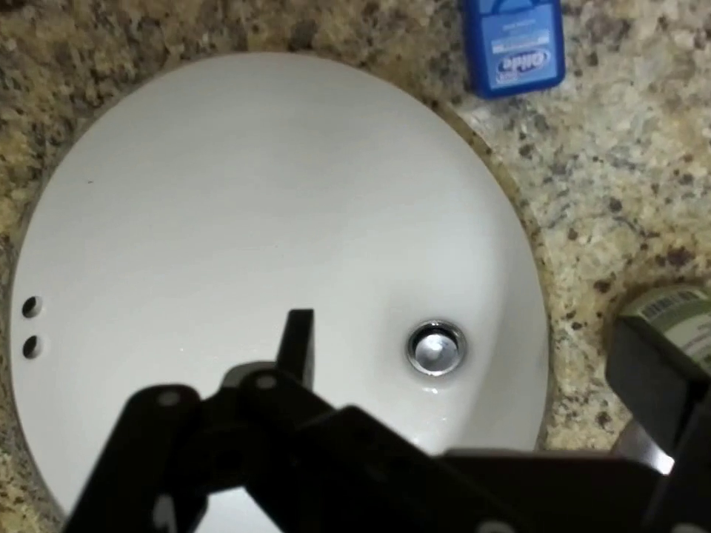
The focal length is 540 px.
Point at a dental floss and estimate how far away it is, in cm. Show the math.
Location: (517, 48)
Edge pixels: (465, 50), (563, 45)
Apparent size = sqrt((563 - 465)**2 + (50 - 45)**2) = 98 px
True size ~ 4.3 cm
Distance from the camera = focal length * true size / apparent size = 540 * 4.3 / 98 = 23.7 cm
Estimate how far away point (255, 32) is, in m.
0.265
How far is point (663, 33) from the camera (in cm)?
24.9
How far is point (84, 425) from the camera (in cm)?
37.4
